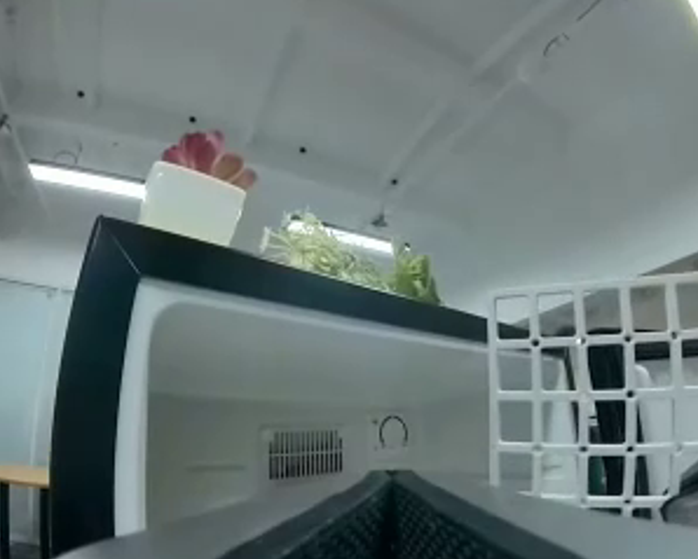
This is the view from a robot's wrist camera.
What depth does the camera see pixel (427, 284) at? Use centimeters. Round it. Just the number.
30
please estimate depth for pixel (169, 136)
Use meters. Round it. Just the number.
3.45
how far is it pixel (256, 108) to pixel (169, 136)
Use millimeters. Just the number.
1002
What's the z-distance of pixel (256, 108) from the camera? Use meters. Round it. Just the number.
3.23
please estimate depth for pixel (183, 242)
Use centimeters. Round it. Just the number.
15
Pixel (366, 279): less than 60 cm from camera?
Yes.
